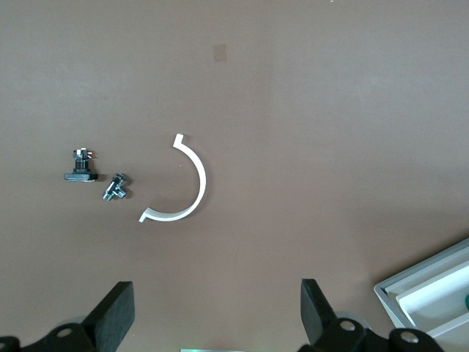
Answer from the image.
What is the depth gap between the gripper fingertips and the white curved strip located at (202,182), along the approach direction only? I'd say 399 mm.
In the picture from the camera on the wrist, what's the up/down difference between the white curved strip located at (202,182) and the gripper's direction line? Just 21 mm up.
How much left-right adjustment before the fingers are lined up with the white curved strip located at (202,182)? Approximately 58 mm left.
